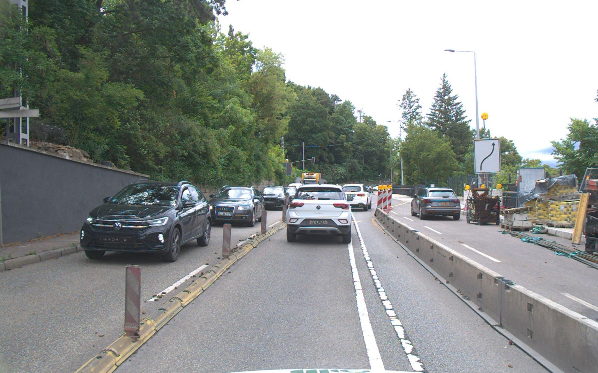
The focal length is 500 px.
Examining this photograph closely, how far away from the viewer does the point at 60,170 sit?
42.4ft

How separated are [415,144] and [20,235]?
53235mm

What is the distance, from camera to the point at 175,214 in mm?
9910

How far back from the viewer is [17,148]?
11090mm

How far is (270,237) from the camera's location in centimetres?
1497

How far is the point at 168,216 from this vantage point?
9752 millimetres

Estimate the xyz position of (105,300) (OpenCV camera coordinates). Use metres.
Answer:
(-2.58, 1.46, 6.54)

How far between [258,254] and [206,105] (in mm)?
21728

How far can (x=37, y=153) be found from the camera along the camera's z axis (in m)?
11.9

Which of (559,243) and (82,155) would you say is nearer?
(559,243)

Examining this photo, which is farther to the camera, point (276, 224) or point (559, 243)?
point (276, 224)

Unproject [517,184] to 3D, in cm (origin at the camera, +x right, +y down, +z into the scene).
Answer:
(820, 5, 1930)

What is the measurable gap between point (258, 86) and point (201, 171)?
22.7 metres

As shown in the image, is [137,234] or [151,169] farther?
[151,169]

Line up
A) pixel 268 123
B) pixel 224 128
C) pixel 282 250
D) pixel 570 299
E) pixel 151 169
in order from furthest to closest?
pixel 268 123 → pixel 224 128 → pixel 151 169 → pixel 282 250 → pixel 570 299

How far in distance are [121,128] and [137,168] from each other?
1737mm

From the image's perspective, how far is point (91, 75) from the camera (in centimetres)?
1651

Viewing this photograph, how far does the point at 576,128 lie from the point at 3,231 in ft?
70.9

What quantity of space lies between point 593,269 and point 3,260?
35.0 ft

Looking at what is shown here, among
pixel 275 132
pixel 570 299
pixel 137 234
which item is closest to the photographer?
pixel 570 299

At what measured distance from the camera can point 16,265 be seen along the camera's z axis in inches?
336

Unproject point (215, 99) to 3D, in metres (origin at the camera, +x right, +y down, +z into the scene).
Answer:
(-6.87, -6.17, 38.83)

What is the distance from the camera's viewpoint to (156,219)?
9.65m
